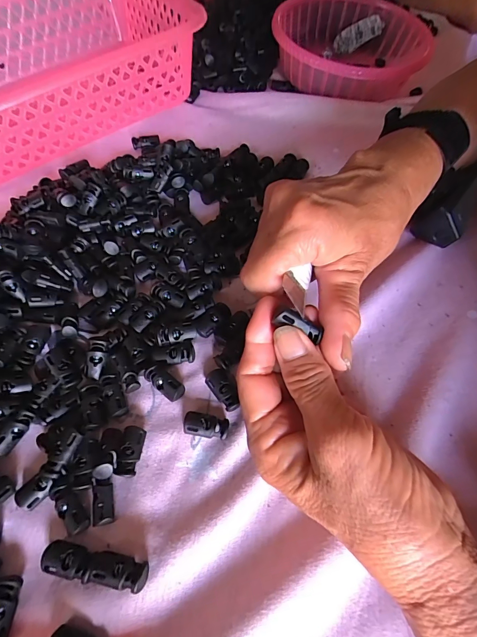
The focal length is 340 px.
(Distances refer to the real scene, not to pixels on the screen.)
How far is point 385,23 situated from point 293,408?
1.523 ft

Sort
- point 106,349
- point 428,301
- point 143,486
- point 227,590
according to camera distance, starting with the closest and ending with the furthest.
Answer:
point 227,590 < point 143,486 < point 106,349 < point 428,301

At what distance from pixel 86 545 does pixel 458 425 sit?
0.227 metres

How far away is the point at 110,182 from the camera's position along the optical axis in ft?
0.985

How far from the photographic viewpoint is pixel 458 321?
0.249m

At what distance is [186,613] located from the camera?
175mm

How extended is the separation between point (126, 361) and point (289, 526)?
138 millimetres

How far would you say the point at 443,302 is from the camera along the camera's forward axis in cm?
25.8

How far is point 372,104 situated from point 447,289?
8.83 inches

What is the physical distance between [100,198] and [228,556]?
0.271 metres

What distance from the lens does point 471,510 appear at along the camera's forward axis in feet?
0.633

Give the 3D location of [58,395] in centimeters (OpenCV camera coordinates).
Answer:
(-11.7, 4.9, 22.6)

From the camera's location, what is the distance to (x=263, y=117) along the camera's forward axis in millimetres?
357

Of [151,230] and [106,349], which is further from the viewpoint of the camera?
[151,230]

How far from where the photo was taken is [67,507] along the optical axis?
0.192 meters

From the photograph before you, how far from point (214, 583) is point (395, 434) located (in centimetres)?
13.0

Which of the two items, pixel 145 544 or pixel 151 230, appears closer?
pixel 145 544

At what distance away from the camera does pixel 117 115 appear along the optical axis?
0.322m

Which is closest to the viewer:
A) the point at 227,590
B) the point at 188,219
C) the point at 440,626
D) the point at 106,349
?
the point at 440,626

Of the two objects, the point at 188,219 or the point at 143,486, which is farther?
the point at 188,219

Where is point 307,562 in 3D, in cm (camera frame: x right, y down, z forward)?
(3.5, 12.4, 17.9)

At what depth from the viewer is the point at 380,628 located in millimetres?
173

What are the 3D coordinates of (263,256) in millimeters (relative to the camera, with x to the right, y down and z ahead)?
(14, -34, 186)
